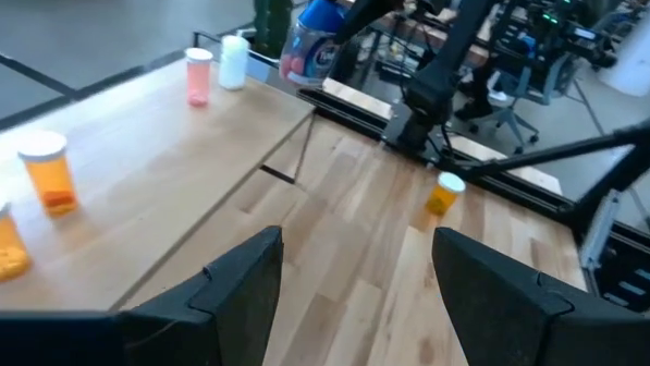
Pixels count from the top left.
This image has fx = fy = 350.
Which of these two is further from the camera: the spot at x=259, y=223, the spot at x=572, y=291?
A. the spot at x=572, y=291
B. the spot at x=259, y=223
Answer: B
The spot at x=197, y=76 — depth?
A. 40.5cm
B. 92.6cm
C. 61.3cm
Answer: A
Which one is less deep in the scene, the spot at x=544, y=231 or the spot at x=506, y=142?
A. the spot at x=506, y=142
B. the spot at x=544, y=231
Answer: B
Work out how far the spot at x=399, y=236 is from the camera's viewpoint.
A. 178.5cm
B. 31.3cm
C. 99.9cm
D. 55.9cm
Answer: D
